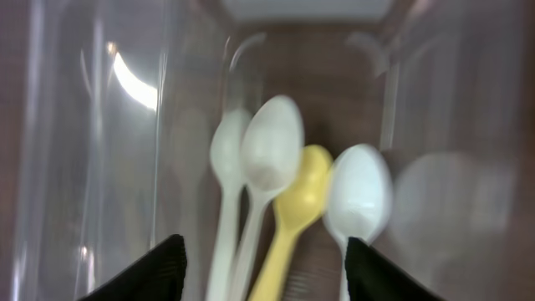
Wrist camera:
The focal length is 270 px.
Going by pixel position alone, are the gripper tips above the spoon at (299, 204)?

No

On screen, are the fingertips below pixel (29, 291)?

No

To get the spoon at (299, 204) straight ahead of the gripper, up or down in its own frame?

Down

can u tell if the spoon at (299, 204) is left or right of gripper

Right

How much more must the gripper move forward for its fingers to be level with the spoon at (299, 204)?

About 6.2 centimetres

